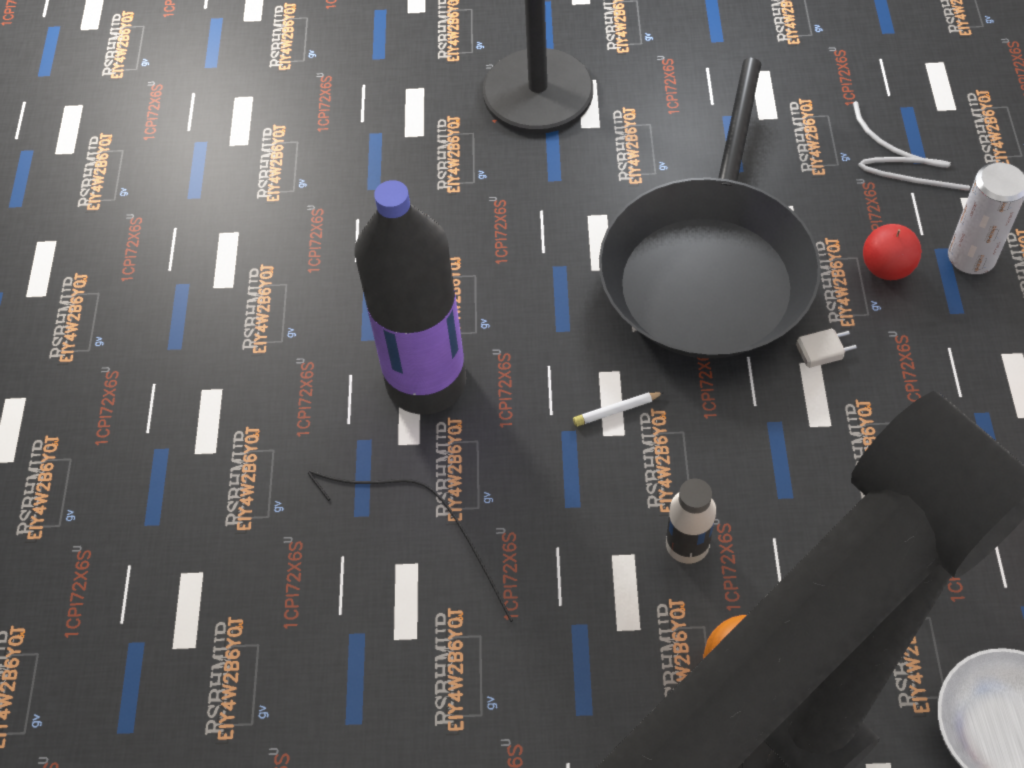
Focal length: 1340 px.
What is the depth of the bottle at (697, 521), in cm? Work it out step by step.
Physical span ≈ 4.1 cm
Opposite edges: (669, 517), (713, 524)
Apparent span = √((713 - 669)² + (524 - 517)²) = 45 px
Depth = focal length × physical span / apparent span = 1340 × 4.1 / 45 = 122.1 cm
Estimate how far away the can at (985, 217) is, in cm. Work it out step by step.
Physical span ≈ 5.1 cm
Opposite edges: (964, 209), (1011, 227)
Apparent span = √((1011 - 964)² + (227 - 209)²) = 50 px
Depth = focal length × physical span / apparent span = 1340 × 5.1 / 50 = 136.7 cm
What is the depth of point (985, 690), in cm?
123.3
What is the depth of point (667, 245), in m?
1.52
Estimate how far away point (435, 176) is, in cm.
159.5
